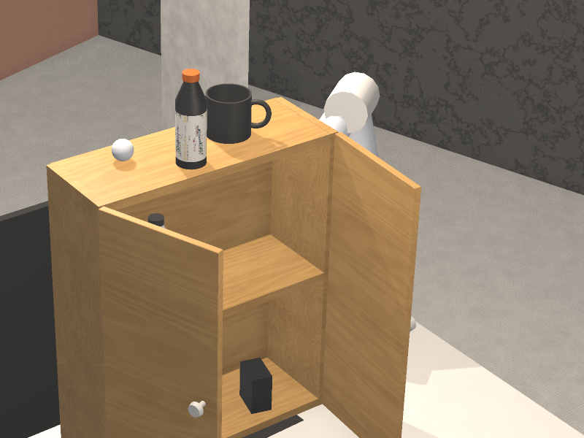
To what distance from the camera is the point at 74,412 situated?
298.7 centimetres

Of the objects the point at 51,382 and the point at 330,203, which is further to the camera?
the point at 51,382

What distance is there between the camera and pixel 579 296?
5192 millimetres

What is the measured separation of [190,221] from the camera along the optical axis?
119.86 inches

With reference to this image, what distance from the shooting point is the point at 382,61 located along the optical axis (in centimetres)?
609.6

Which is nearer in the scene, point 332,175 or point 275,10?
point 332,175

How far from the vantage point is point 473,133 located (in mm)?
5979

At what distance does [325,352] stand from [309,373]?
0.260 ft

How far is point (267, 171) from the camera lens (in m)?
3.114

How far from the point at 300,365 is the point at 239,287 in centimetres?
30.6

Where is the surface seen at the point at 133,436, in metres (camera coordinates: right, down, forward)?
(-0.286, 0.391, 2.846)

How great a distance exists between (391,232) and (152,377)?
50.0 centimetres

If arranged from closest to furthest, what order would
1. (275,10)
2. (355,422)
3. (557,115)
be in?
(355,422) < (557,115) < (275,10)

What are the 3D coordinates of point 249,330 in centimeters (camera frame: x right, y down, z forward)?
(-8.8, 23.1, 327.4)

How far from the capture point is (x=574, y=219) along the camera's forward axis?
222.07 inches

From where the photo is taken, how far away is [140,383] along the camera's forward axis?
9.106ft

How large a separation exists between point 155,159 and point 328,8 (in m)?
3.430
